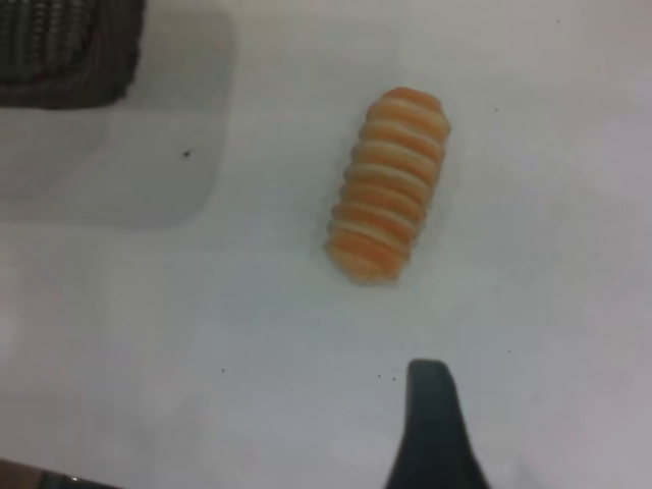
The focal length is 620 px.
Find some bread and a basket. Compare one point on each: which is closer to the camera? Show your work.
Bread: pixel (389, 183), depth ≈ 41.8 cm
Basket: pixel (60, 50), depth ≈ 46.9 cm
Depths: 41.8 < 46.9
Closer to the camera: bread
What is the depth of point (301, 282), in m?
0.442
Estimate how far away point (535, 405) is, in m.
0.399
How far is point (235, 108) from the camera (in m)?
0.499
